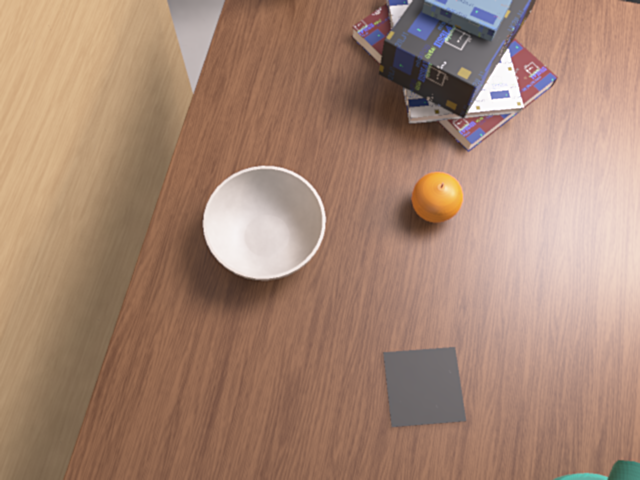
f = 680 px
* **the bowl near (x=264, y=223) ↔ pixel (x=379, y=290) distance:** 16 centimeters
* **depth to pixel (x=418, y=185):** 80 centimeters
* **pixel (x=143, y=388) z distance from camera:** 76 centimeters
